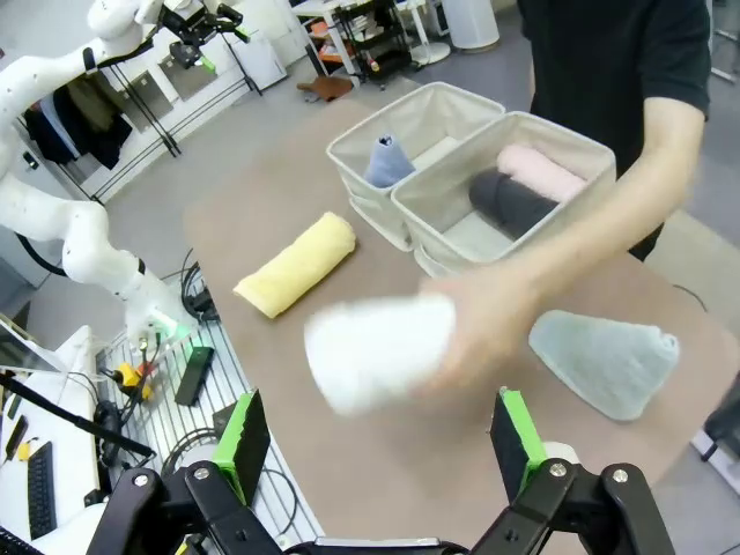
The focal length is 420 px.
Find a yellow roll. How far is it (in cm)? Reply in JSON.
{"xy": [283, 280], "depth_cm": 70.1}
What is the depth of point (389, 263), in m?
0.721
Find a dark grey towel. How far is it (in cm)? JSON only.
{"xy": [512, 207], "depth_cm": 60.5}
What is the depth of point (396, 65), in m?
2.972
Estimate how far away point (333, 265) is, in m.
0.738
